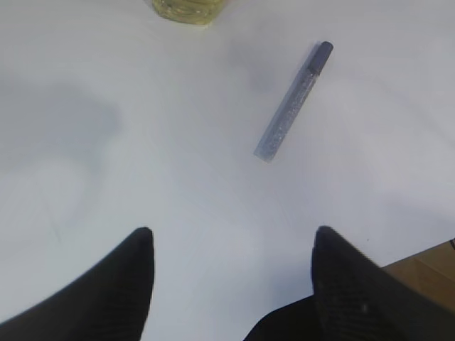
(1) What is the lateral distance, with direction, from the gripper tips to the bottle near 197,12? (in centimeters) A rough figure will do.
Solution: left: 3 centimeters
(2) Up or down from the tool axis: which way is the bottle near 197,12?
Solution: up
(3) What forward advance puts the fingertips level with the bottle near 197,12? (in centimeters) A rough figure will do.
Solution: approx. 24 centimeters
